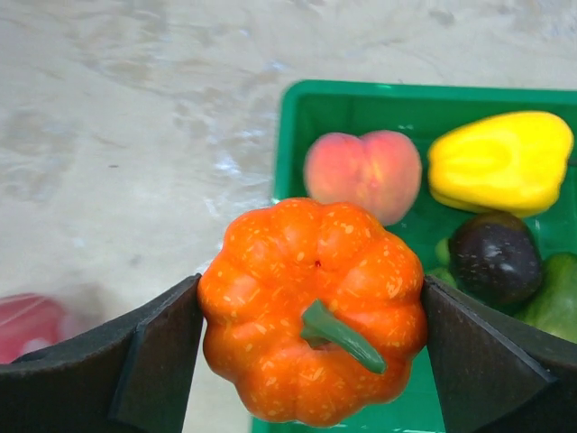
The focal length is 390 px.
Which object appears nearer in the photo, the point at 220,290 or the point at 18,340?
the point at 220,290

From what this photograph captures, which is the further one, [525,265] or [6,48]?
[6,48]

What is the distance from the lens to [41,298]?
0.28m

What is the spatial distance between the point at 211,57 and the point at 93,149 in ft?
0.44

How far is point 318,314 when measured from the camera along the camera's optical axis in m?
0.11

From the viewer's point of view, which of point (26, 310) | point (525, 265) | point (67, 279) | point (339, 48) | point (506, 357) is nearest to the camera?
point (506, 357)

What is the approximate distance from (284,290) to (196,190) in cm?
23.3

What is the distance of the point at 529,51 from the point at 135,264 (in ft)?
1.26

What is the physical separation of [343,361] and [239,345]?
31mm

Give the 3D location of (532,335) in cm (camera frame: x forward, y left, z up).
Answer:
(8.5, -5.6, -2.7)

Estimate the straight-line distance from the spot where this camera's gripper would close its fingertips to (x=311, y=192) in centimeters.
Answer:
12.8

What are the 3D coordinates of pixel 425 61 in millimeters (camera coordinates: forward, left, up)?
(341, -122, 138)

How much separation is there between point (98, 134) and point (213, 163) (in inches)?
4.28

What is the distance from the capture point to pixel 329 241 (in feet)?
0.40

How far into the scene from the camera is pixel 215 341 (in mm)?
123

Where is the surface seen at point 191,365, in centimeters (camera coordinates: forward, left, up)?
(13.2, 3.2, -4.9)

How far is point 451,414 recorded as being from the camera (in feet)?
0.37

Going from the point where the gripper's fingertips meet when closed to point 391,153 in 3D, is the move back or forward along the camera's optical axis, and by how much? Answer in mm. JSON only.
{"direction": "forward", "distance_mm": 99}

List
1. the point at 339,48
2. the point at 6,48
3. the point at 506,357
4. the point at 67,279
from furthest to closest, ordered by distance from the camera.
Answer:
the point at 6,48 > the point at 339,48 > the point at 67,279 > the point at 506,357

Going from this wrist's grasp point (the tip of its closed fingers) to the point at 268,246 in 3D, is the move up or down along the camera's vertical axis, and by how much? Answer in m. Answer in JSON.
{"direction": "up", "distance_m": 0.019}

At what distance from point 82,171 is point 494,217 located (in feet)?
1.09

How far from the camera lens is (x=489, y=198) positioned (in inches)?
9.93

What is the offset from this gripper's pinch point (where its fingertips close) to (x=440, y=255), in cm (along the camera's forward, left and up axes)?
(12.1, -9.7, 0.1)

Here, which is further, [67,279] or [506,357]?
[67,279]

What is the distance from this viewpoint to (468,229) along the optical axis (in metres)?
0.25

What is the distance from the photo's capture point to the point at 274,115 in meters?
0.34

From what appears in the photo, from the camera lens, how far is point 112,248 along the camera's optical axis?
331 mm
